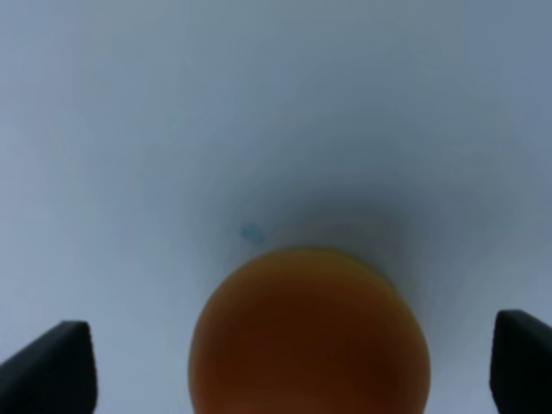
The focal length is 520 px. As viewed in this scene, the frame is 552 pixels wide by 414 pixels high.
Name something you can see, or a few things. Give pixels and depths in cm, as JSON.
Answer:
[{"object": "fruit", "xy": [309, 337], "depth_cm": 13.1}]

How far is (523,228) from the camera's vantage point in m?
0.16

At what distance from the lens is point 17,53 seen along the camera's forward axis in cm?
16.7

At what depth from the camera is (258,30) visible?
15.8cm

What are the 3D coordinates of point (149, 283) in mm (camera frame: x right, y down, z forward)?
(-43, 25, 179)

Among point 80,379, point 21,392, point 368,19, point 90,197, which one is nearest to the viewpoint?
point 21,392

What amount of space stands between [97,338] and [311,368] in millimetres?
92

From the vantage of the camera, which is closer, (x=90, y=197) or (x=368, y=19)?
(x=368, y=19)

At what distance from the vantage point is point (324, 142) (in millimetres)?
162

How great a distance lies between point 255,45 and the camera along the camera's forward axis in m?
0.16

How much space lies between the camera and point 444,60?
0.504 ft

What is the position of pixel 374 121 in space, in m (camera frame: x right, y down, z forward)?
(0.031, -0.027, 0.159)

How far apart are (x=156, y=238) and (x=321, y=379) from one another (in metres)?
0.08

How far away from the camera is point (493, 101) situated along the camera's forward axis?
15.4 cm

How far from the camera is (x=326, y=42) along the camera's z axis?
156mm

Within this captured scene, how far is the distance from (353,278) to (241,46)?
7.7 cm

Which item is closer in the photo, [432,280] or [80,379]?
[80,379]

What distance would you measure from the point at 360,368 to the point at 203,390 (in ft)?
0.13
